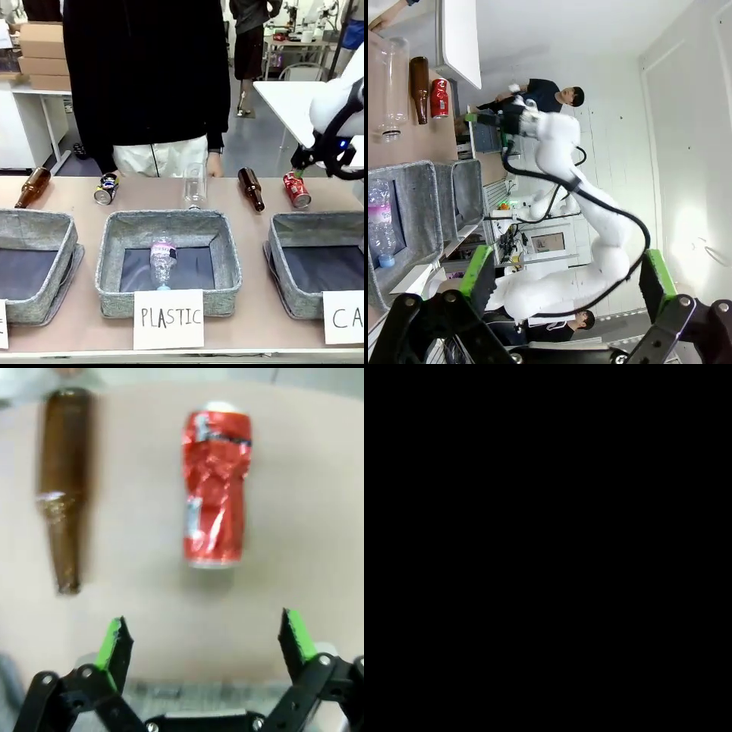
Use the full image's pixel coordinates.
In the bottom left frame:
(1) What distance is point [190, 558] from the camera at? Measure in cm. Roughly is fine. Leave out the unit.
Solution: 22
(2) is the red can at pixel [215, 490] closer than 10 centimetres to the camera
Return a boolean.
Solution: False
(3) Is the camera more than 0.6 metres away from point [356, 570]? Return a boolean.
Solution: False
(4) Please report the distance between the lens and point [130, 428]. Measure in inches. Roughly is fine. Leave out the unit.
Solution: 10
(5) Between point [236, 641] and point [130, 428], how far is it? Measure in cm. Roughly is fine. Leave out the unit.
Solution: 25
